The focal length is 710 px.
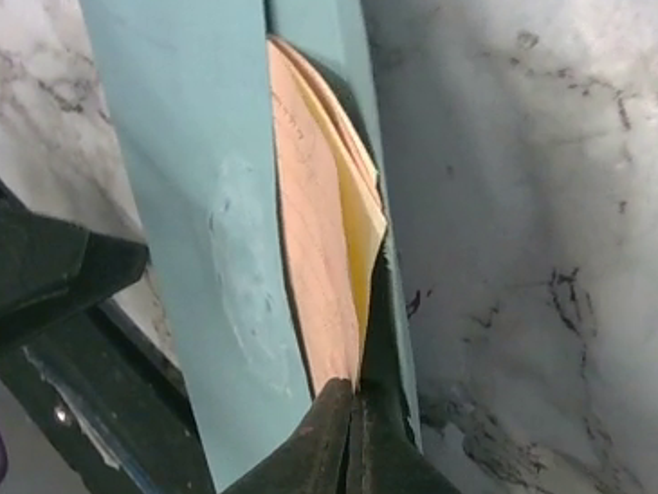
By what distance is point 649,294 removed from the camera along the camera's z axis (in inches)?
4.52

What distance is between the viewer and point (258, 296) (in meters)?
0.190

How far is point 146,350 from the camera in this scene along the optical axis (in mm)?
285

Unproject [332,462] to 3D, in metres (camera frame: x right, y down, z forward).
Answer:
(0.000, 0.030, 0.095)

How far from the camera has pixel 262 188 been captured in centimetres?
17.4

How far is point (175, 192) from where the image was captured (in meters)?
0.207

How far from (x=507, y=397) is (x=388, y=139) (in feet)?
0.194

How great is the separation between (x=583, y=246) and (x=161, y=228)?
13.7 cm

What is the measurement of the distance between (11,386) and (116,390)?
5.42 inches

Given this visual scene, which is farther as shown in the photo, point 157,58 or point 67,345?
point 67,345

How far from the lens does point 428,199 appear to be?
0.145 meters

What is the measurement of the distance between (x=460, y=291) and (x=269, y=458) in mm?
63

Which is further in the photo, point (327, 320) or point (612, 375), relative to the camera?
point (327, 320)

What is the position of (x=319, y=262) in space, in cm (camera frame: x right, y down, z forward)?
(-0.2, 0.3, 15.1)

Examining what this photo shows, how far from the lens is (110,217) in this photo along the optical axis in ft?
0.839

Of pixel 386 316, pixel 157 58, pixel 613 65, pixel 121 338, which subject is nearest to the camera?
pixel 613 65

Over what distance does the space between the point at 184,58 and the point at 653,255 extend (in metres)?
0.123

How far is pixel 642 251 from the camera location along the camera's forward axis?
11.3 centimetres

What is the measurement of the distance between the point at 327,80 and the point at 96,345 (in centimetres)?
20.8

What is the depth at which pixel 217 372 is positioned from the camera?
0.726 ft

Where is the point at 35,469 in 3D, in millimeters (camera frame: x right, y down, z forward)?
(-182, 138, 441)

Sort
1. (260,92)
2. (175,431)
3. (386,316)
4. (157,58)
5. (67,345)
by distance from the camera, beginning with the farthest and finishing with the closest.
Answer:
(67,345)
(175,431)
(157,58)
(260,92)
(386,316)

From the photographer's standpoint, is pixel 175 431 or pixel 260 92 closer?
pixel 260 92
